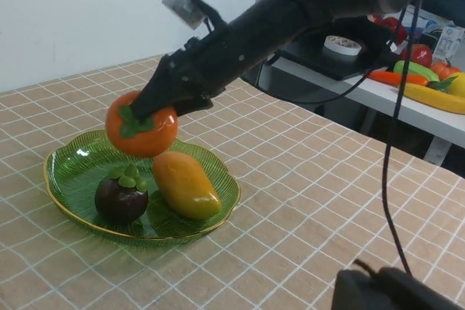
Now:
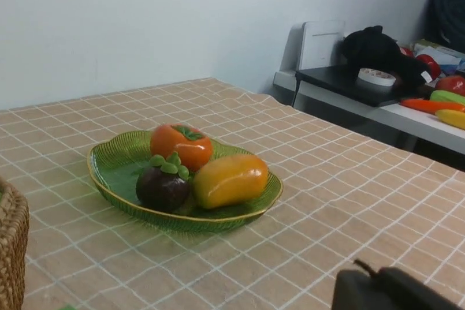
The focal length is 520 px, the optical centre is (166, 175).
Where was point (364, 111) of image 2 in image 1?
[327, 84]
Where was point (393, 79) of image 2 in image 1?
[358, 48]
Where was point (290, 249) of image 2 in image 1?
[246, 259]
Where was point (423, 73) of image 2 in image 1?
[388, 41]
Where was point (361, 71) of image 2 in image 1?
[328, 39]
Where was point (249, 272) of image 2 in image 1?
[205, 289]
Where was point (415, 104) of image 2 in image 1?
[378, 76]
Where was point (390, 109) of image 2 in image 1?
[353, 82]
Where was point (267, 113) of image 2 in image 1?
[231, 95]
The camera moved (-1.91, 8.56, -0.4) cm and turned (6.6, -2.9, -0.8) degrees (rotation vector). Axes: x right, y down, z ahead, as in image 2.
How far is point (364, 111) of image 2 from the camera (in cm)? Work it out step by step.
Same point in image 1: (327, 84)
Lens distortion: small
With the camera's turn undone = (327, 84) rotated by (-6.6, 2.9, 0.8) degrees = (355, 146)
Parallax in y = 146 - 111 = 35 px
Pixels from centre = 146 - 175 = -29 px
Depth = (focal length * move down - pixels from centre * move ahead) / parallax = (520 * 8.56 - (-29) * (-0.4)) / 35 = (4451.2 - 11.6) / 35 = 4439.6 / 35 = 126.8 cm
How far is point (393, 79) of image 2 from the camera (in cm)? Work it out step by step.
Same point in image 1: (358, 48)
Lens distortion: small
With the camera's turn undone = (358, 48) rotated by (-6.6, 2.9, 0.8) degrees = (385, 111)
Parallax in y = 111 - 79 = 32 px
Pixels from centre = 111 - 175 = -64 px
Depth = (focal length * move down - pixels from centre * move ahead) / parallax = (520 * 8.56 - (-64) * (-0.4)) / 32 = (4451.2 - 25.6) / 32 = 4425.6 / 32 = 138.3 cm
